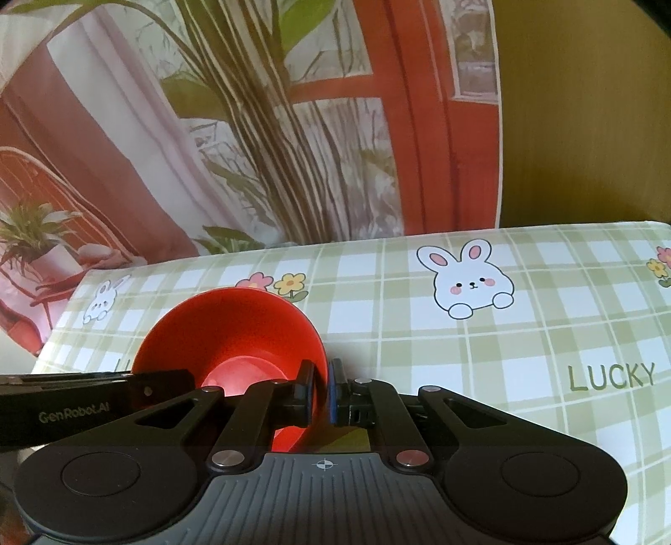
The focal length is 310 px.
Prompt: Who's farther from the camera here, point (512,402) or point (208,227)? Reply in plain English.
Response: Of point (512,402) and point (208,227), the more distant from the viewpoint is point (208,227).

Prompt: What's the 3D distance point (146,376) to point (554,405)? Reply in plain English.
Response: The segment joining point (146,376) and point (554,405) has a length of 24.2 centimeters.

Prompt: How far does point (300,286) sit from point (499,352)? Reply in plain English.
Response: In the real scene, point (499,352) and point (300,286) are separated by 18.0 centimeters, point to point.

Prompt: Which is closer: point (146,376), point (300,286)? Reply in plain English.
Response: In this photo, of point (146,376) and point (300,286), the one closer to the camera is point (146,376).

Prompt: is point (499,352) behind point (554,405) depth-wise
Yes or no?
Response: Yes

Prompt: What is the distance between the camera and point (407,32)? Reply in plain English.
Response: The range from the camera to point (407,32) is 17.0 centimeters.

